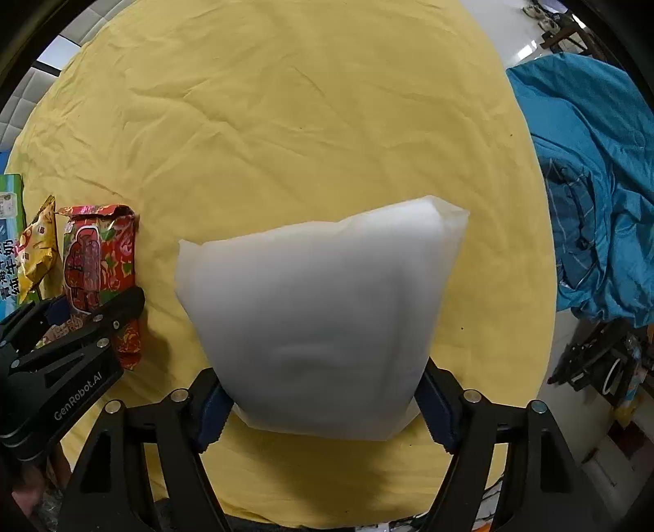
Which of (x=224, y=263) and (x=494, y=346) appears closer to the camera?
(x=224, y=263)

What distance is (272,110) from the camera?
94 mm

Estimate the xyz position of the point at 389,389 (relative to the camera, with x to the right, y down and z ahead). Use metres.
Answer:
(0.026, 0.044, 0.091)

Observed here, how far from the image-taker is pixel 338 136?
0.10 m

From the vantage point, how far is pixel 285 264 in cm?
7.5

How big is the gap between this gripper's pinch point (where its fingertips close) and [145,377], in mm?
135

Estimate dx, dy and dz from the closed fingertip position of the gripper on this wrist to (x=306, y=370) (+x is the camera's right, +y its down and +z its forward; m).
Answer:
(-0.008, -0.003, -0.044)

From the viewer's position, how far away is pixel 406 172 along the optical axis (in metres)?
0.10

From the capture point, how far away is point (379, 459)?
13.9 centimetres

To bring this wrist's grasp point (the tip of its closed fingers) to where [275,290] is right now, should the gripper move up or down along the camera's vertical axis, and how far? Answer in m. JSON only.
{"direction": "up", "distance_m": 0.033}

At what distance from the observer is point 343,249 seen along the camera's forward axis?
0.242 feet

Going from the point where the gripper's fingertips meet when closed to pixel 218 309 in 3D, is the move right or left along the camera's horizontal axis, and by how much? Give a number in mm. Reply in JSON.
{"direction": "left", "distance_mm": 36}

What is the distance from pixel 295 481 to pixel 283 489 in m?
0.02

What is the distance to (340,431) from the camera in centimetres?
10.2

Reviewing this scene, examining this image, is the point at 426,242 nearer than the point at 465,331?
Yes

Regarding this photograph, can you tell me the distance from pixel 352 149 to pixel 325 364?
0.279 feet

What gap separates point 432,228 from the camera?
2.78 inches

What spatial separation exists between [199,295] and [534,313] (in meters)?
0.17

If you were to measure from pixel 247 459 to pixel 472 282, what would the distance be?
19.3 cm

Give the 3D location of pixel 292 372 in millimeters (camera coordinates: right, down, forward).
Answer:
(-12, 34, 86)

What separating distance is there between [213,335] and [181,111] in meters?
0.12

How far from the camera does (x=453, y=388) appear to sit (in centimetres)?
7.8

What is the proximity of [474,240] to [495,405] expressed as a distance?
0.07 meters

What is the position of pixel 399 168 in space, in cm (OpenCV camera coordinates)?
(3.2, -4.6, 9.6)

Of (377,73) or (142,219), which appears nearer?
(377,73)
